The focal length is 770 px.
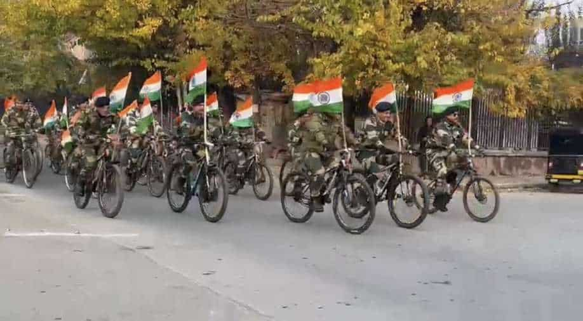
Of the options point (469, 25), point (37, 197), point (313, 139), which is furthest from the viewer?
point (469, 25)

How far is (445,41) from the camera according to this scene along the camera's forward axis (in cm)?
1477

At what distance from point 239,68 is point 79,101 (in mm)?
16983

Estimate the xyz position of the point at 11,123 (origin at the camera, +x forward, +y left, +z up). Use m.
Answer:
(14.28, 5.19, 0.69)

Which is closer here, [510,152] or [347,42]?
[347,42]

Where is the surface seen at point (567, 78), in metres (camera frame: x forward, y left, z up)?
(18.59, -6.66, 1.98)

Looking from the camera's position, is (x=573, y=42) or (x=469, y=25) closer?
(x=469, y=25)

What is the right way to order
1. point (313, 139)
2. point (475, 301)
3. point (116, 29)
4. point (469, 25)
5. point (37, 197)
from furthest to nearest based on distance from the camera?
point (116, 29)
point (469, 25)
point (37, 197)
point (313, 139)
point (475, 301)

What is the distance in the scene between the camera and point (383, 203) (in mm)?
12500

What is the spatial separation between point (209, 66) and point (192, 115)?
256 inches

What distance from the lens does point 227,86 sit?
21.9 metres

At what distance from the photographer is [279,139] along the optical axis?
867 inches

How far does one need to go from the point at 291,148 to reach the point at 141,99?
6.81 m

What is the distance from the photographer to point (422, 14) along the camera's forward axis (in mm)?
16266

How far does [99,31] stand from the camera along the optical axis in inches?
722

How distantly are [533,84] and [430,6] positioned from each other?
3.83 m

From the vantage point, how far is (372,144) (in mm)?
10250

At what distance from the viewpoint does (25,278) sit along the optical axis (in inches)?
268

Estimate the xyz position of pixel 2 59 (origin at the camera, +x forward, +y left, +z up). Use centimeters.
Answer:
(2764, 1035, 363)

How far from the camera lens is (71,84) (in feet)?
98.6

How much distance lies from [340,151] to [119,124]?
3733mm

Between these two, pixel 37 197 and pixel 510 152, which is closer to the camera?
pixel 37 197

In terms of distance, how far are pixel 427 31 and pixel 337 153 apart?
5.35m
